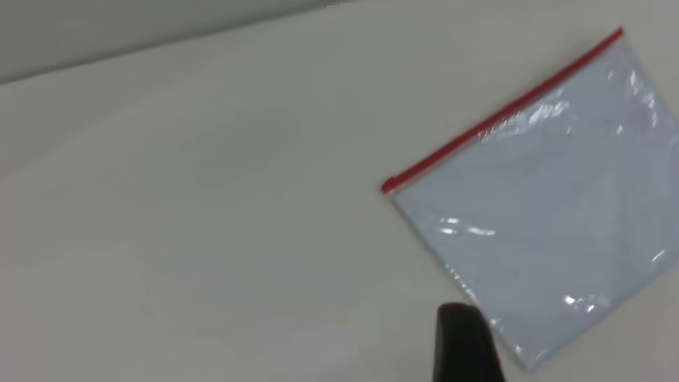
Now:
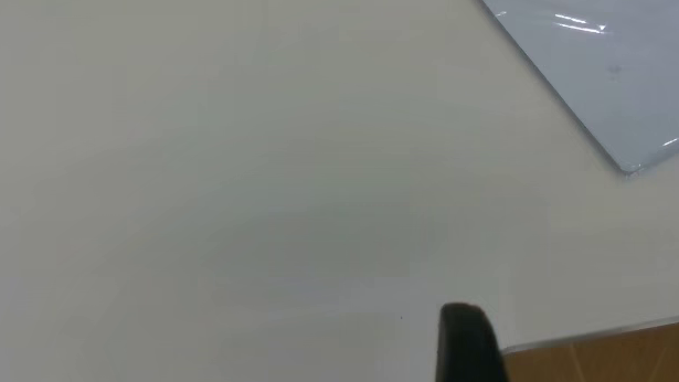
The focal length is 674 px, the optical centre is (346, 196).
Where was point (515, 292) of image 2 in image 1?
out of view
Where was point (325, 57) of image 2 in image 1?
[280, 277]
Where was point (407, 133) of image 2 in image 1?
[355, 344]
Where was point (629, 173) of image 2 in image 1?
[531, 366]
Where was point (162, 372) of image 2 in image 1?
out of view
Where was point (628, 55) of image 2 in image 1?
[523, 257]
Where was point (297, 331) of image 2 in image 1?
out of view
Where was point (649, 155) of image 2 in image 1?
[545, 347]
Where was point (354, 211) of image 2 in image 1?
out of view
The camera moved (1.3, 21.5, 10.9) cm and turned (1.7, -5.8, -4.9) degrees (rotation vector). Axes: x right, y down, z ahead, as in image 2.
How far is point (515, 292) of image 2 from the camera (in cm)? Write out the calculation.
In image 1: out of view, so can't triangulate
Depth by eye ≈ 47.4 cm
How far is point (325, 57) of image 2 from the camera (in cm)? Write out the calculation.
In image 1: (280, 277)
Lens distortion: small
With the camera's turn undone = (280, 277) rotated by (-1.7, 5.8, 4.9) degrees = (341, 294)
Parallax in y = 294 - 57 = 237 px
Pixels from centre = 294 - 196 = 98 px
Depth = (focal length · move down - pixels from centre · move ahead) / parallax = (674 · 21.5 - 98 · 10.9) / 237 = (14491 - 1068.2) / 237 = 13422.8 / 237 = 56.6 cm
